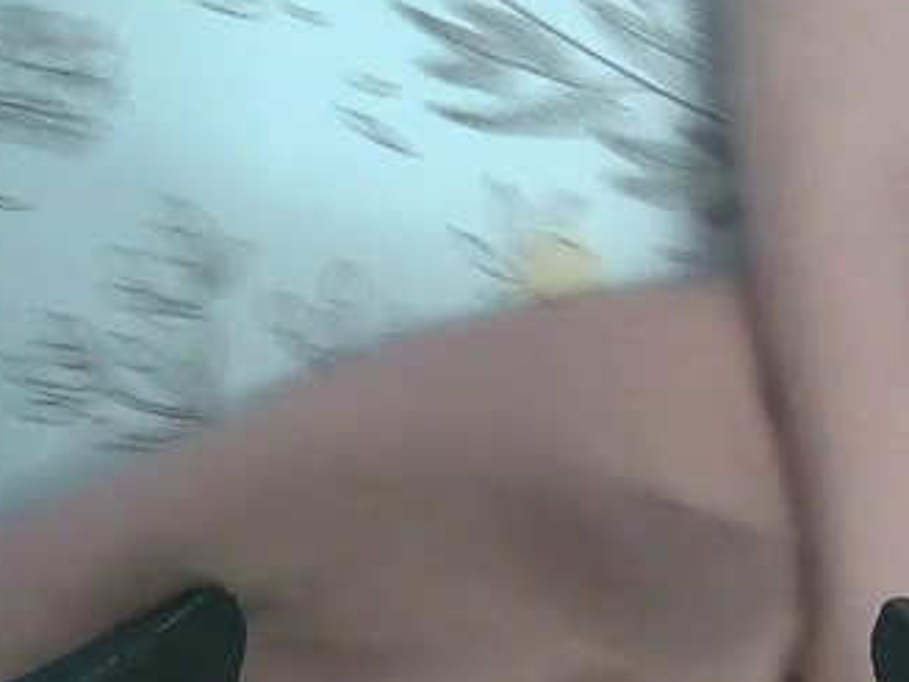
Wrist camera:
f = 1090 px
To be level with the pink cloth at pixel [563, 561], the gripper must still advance 1.5 centimeters.
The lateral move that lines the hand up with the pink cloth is 0.2 centimeters to the right.
